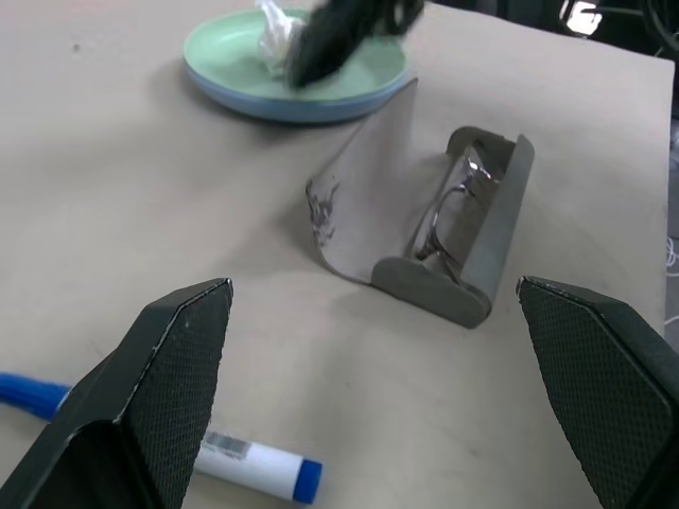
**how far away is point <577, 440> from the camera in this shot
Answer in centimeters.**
7.8 centimeters

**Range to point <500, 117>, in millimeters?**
353 millimeters

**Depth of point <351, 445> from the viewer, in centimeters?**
15.5 centimeters

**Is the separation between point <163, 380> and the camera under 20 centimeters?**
Yes

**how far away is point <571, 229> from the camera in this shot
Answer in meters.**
0.258 meters

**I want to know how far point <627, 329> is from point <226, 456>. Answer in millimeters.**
123 millimeters

